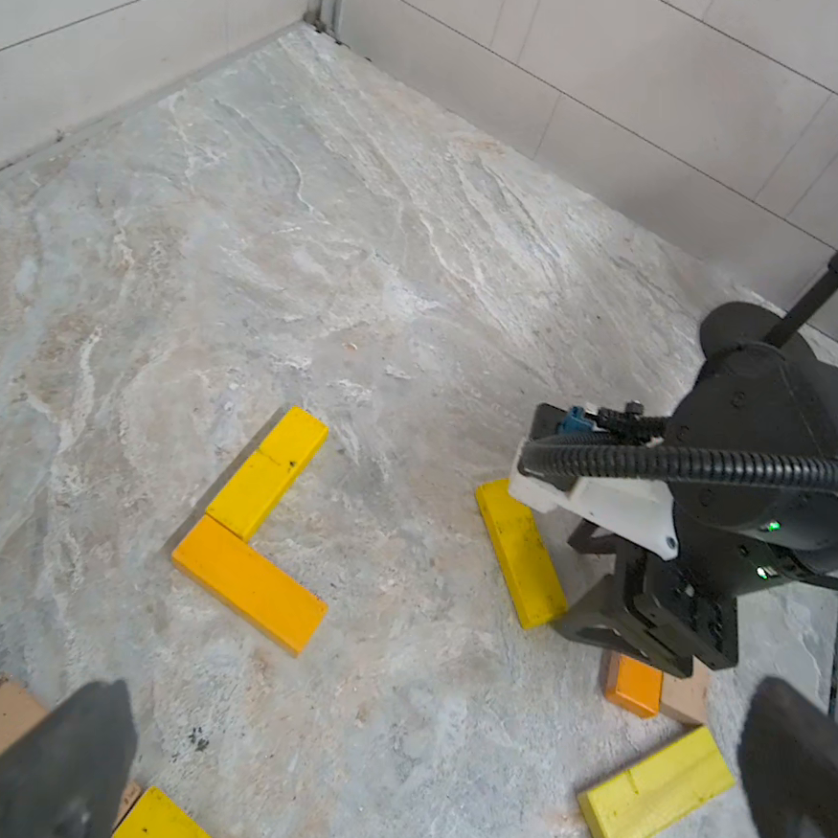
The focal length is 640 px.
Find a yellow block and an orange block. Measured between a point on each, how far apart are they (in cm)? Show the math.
Yellow block: at (676, 780), depth: about 35.8 cm
Orange block: at (216, 556), depth: about 36.2 cm
Offset in the image plane: about 28.2 cm
Depth offset = 36.2 - 35.8 = 0.4 cm
Distance = sqrt(offset in the image plane^2 + depth offset^2) = sqrt(28.2^2 + 0.4^2) = 28.2 cm
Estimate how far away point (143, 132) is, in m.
0.57
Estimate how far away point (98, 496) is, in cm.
38.0
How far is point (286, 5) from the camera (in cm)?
74.4
